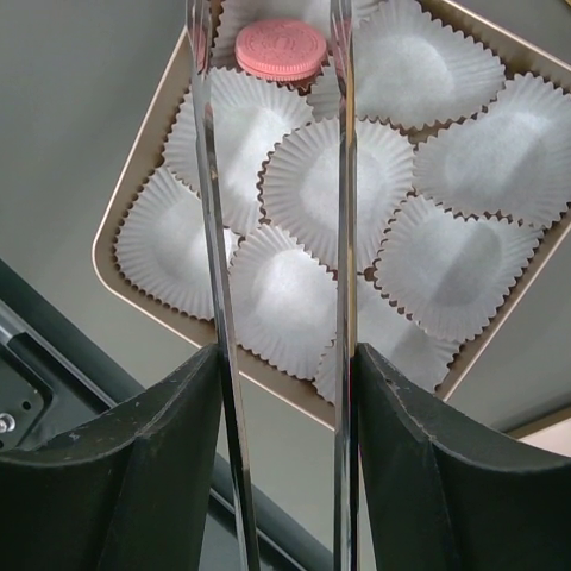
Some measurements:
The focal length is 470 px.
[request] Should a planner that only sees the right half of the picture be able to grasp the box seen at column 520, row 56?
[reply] yes
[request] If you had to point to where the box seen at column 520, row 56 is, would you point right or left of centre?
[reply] right
